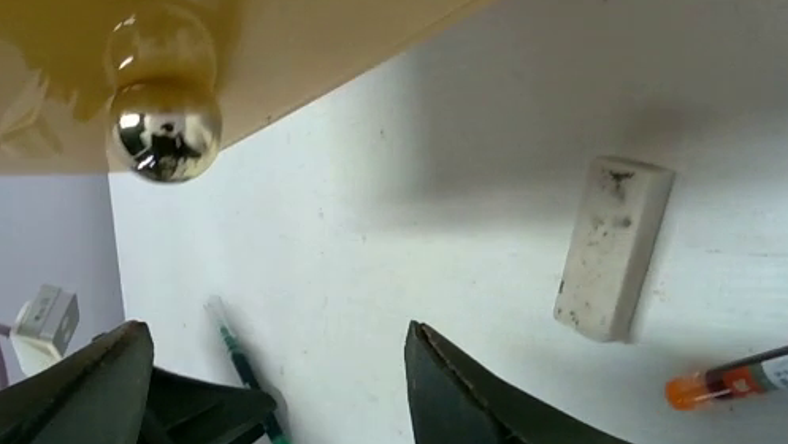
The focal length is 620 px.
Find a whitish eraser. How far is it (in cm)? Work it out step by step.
Location: (615, 244)
Edges: (585, 336), (634, 162)
Span in pixels = √((634 - 585)² + (336 - 162)²) = 181 px
Actual span ≈ 5.5 cm
Distance = focal length · actual span / span in pixels = 620 · 5.5 / 181 = 18.8 cm
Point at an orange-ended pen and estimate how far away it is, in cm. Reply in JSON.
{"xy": [749, 379], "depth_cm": 15.6}
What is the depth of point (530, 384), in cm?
22.8
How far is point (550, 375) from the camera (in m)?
0.220
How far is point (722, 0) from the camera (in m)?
0.157
